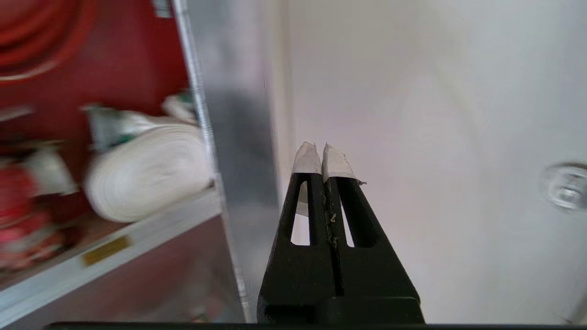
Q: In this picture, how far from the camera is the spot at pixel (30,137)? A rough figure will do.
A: 61 cm
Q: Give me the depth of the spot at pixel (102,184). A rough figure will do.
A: 63 cm
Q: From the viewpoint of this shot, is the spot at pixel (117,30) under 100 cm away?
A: yes
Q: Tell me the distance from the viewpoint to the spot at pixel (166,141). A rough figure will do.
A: 68 cm
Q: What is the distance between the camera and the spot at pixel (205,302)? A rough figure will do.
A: 89 cm
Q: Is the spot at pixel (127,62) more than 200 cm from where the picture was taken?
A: no
